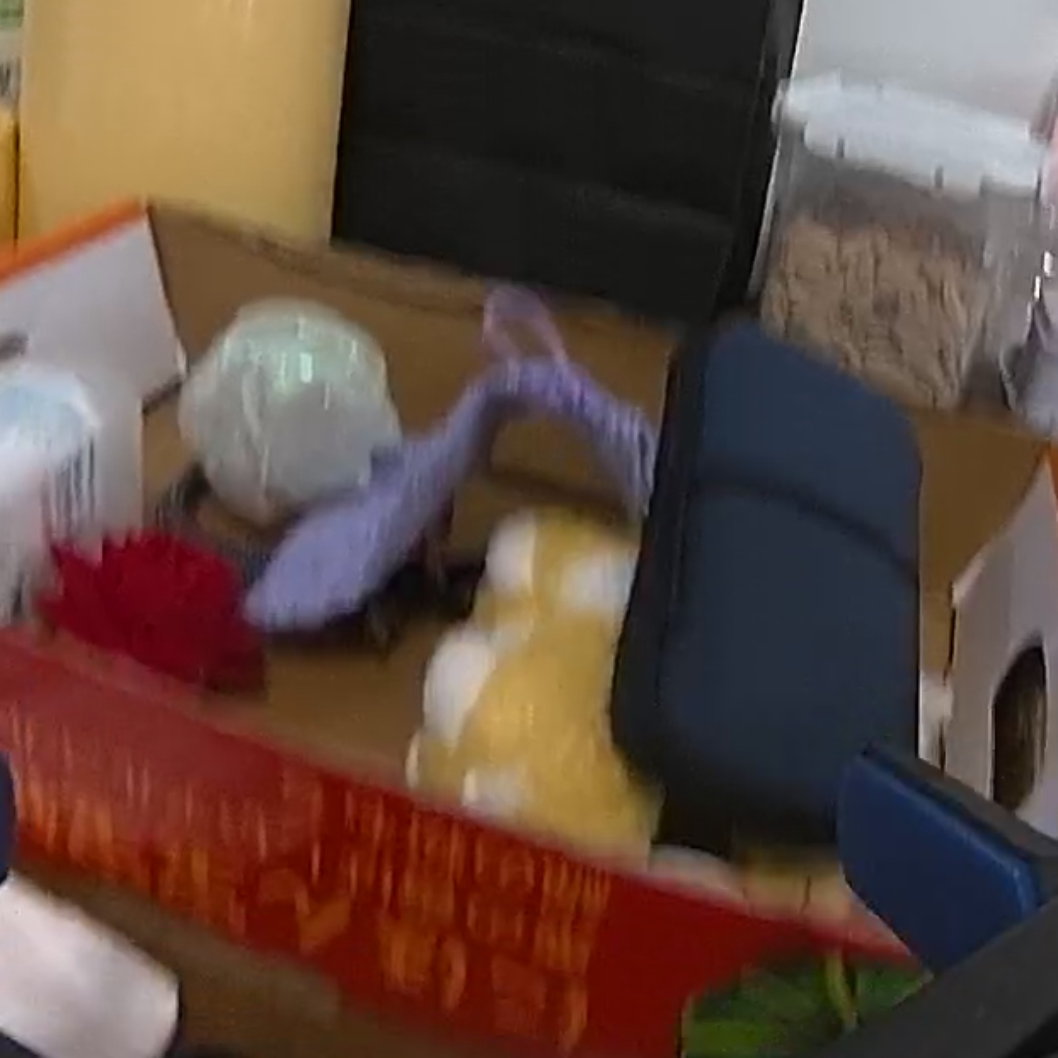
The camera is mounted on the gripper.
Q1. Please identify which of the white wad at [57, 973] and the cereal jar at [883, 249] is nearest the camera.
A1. The white wad is the nearer one.

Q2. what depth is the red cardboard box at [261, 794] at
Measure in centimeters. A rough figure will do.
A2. Looks like 21 centimeters.

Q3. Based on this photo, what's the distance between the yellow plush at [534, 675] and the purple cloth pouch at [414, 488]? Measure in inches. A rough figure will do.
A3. They're about 2 inches apart.

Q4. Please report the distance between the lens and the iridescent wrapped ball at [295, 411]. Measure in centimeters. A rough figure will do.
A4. About 35 centimeters from the camera.

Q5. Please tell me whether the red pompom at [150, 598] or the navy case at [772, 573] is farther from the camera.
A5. The more distant is the red pompom.

